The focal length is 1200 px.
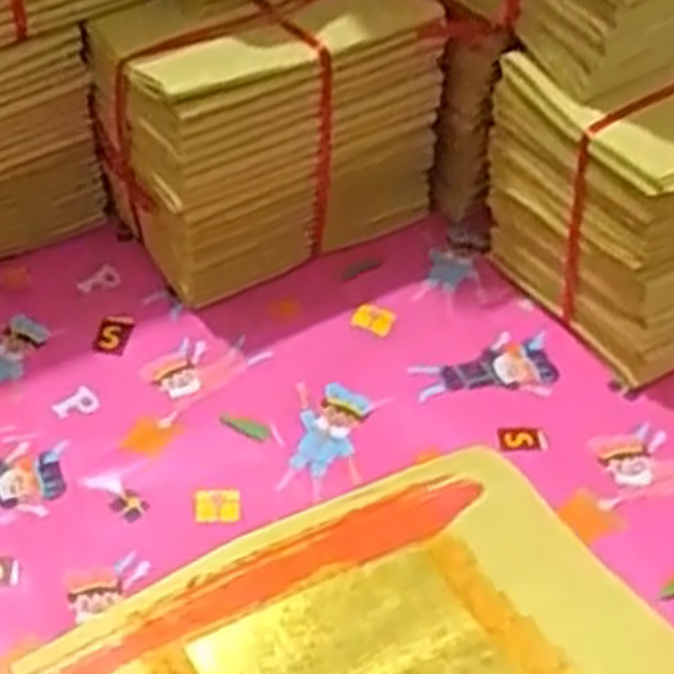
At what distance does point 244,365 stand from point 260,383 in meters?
0.017

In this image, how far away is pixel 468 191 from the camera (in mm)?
707

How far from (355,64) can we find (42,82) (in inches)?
6.48

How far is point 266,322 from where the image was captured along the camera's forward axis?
0.644 meters

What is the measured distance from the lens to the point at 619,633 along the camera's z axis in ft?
1.561

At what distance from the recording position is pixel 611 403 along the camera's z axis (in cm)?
61.7

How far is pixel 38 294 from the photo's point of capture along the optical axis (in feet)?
2.147

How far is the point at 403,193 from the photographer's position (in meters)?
0.683

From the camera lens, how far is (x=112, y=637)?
0.467 meters

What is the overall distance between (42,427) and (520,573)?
245mm

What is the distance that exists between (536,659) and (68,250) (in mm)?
358

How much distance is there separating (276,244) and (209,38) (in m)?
0.118

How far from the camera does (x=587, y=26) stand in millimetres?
553

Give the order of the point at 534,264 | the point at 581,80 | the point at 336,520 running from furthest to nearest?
1. the point at 534,264
2. the point at 581,80
3. the point at 336,520

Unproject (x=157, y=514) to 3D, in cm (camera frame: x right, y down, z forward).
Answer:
(-8.4, 8.3, 55.5)

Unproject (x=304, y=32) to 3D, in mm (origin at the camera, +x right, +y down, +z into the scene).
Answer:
(-17, -152, 595)

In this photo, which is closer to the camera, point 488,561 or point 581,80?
point 488,561

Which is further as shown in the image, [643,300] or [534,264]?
[534,264]

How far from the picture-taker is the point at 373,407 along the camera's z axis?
23.92 inches

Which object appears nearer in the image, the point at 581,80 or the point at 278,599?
the point at 278,599

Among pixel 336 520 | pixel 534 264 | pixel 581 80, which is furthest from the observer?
pixel 534 264

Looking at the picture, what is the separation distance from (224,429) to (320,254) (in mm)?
135

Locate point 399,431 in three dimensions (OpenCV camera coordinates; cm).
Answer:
(3.0, 4.6, 59.6)
